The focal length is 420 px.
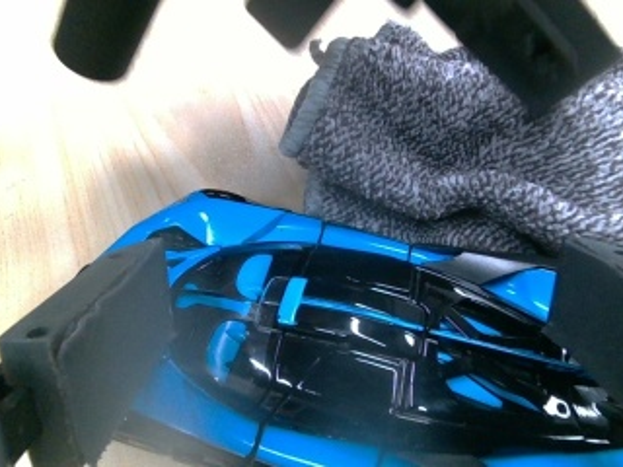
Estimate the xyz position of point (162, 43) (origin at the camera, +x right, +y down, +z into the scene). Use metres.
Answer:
(-0.074, -0.094, 0.211)

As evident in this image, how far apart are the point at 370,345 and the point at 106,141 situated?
0.458 feet

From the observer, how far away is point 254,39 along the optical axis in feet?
0.70

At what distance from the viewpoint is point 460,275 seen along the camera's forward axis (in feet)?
0.34

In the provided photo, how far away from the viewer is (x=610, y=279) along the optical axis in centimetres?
7.0

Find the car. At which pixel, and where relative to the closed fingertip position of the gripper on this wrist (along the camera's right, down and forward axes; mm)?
(349, 312), offset (-3, 11, -19)

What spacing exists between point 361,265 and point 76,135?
0.444 feet

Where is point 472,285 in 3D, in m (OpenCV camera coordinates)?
(0.039, 0.013, 0.102)

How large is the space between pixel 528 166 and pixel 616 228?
0.094 ft

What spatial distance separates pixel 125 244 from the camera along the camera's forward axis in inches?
4.30

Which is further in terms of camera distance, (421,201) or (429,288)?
(421,201)

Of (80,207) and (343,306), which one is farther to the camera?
(80,207)

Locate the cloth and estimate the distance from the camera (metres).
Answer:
[514,166], 0.120 metres

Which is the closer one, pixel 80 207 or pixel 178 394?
pixel 178 394

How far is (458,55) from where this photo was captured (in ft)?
0.41

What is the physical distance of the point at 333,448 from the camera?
0.279ft

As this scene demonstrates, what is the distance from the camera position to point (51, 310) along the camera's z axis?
6.1cm

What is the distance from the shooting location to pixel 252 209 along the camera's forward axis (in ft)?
0.39

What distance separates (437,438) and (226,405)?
0.04 m
